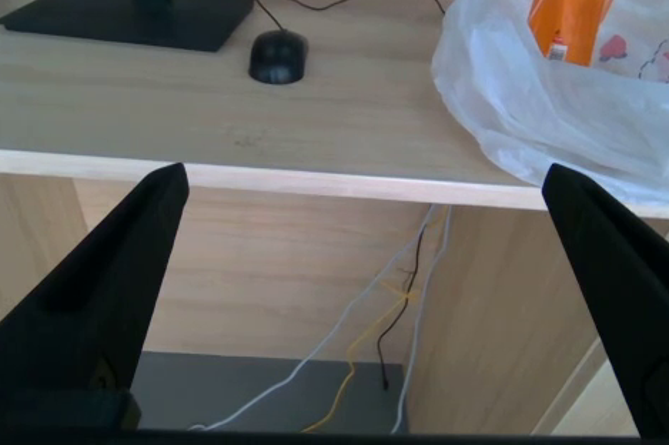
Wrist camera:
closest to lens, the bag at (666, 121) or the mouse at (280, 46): the bag
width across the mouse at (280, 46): 4.9 cm
